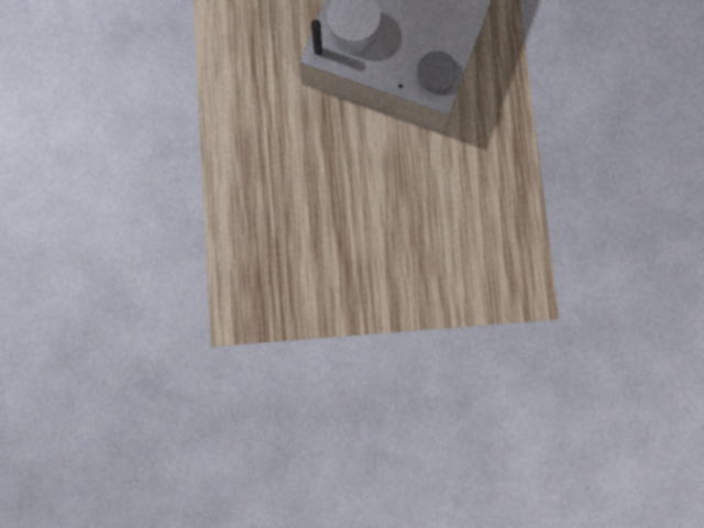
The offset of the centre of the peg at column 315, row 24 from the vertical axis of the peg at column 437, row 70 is 0.118 metres.
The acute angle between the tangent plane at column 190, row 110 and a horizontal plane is 0°.
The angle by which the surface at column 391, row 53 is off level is 0°.
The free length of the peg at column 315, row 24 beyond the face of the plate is 0.058 metres.
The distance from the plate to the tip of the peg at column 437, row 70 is 0.009 metres.
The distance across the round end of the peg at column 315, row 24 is 0.009 metres.
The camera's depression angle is 80°.
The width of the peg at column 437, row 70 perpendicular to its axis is 0.040 metres.
